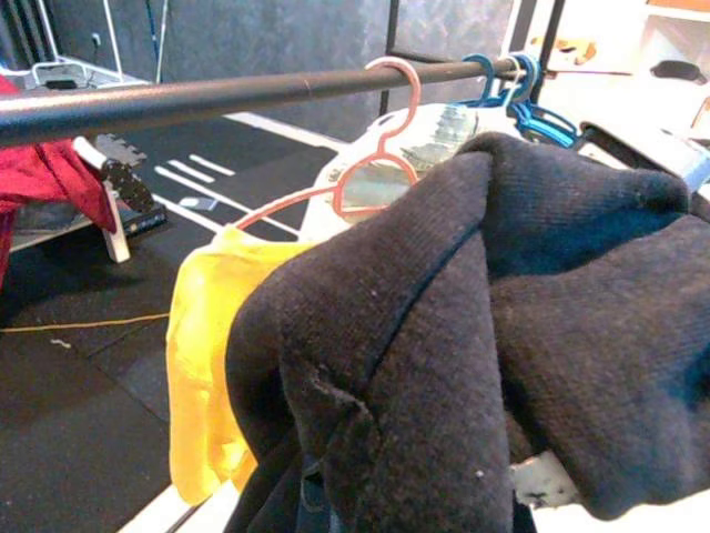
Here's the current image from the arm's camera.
(1) For point (82, 171) and point (343, 156), whose distance to the camera is larger?
Solution: point (82, 171)
(2) Looking at this photo, what's the depth of point (531, 365)? [cm] Digits only.
Solution: 7.2
(3) What is the depth value of point (616, 342)? [cm] Digits only.
Solution: 7.3
(4) How much distance separates the camera from point (490, 315)? [cm] Digits only.
Solution: 6.5
(5) Tell me the distance from the viewpoint to point (680, 323). [cm] Digits only.
Solution: 6.8
